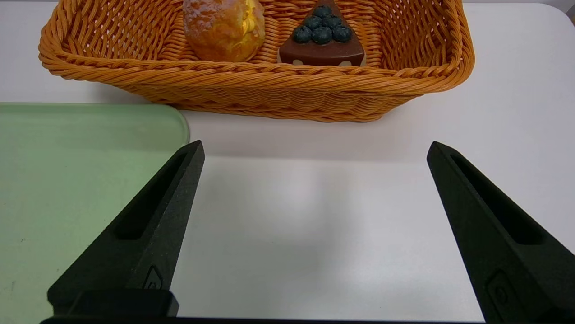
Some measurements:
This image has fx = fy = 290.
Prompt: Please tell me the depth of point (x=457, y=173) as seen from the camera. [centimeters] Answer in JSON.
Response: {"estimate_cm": 10.3}

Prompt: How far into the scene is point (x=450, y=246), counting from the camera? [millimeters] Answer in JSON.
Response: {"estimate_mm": 220}

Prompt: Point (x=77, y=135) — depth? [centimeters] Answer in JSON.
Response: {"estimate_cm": 27.0}

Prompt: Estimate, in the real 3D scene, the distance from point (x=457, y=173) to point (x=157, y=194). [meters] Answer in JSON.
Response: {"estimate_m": 0.103}

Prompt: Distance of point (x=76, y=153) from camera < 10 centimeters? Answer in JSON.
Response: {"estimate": false}

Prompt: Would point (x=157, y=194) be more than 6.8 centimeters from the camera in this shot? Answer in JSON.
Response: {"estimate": true}

